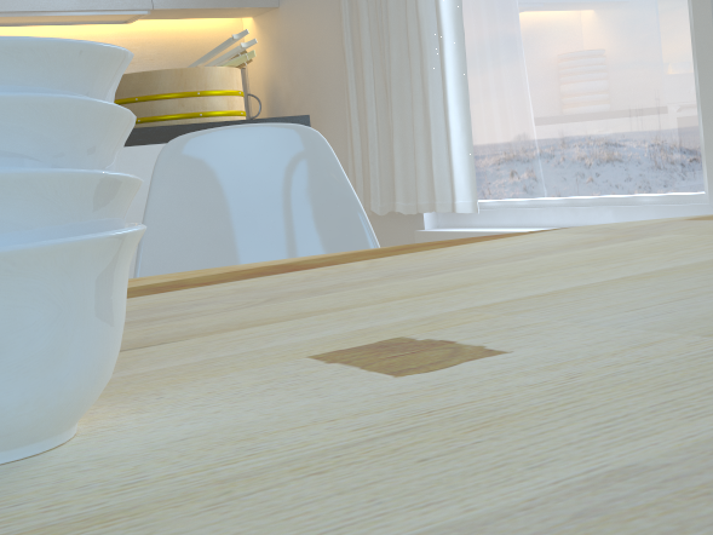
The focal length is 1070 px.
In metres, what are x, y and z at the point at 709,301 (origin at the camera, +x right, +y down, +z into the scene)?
(0.20, 0.02, 0.61)

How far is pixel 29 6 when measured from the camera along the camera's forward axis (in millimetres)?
4173

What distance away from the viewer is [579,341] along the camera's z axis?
1.73ft

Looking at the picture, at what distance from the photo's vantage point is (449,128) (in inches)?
144

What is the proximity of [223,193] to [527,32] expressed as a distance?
2.15 m

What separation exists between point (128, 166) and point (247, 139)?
2.54 feet

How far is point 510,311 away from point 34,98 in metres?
0.35

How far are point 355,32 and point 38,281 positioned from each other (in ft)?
12.7

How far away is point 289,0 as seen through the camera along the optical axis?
15.3ft

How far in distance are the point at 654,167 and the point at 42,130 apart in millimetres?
2942

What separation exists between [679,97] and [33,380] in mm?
2880

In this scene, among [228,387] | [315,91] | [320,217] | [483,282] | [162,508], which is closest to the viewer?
[162,508]

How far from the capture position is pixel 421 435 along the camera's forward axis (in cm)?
38

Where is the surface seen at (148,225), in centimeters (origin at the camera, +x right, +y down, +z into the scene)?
(-31, -6, 157)

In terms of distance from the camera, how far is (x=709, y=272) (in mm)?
724

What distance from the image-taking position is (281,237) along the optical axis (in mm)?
1633

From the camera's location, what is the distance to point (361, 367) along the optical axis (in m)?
0.52

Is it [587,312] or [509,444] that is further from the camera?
[587,312]

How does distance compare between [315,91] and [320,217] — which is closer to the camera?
[320,217]

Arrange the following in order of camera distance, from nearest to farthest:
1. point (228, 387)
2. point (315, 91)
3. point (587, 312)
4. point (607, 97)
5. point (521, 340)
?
point (228, 387)
point (521, 340)
point (587, 312)
point (607, 97)
point (315, 91)

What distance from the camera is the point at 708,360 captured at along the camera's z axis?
0.46m

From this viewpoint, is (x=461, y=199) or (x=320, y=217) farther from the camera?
(x=461, y=199)

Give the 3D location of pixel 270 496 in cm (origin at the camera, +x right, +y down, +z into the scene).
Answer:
(-3, 7, 33)
